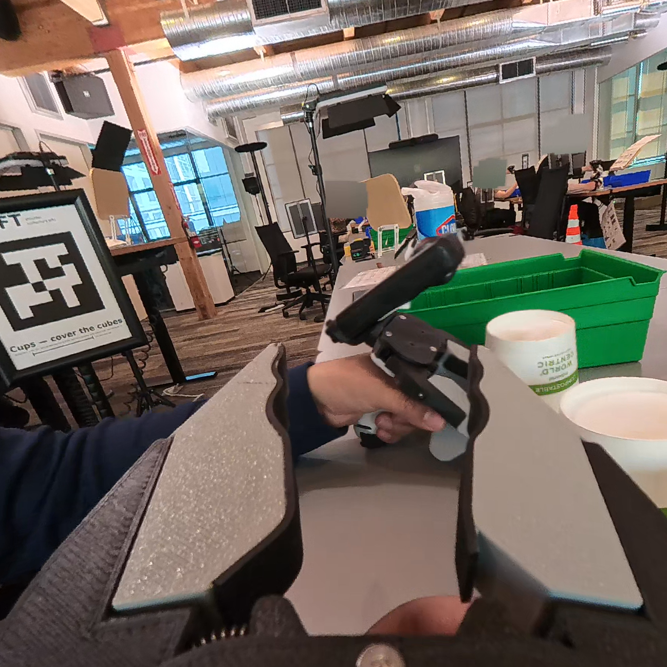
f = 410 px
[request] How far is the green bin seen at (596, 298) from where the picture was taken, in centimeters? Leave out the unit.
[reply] 41.5
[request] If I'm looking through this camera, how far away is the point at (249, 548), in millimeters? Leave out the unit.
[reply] 65
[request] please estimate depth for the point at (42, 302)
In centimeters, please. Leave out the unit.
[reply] 85.9
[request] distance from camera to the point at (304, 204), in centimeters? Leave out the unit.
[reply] 413.3
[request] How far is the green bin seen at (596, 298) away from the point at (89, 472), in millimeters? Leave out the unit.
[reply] 512
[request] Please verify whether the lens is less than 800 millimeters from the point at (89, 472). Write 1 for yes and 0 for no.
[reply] 1
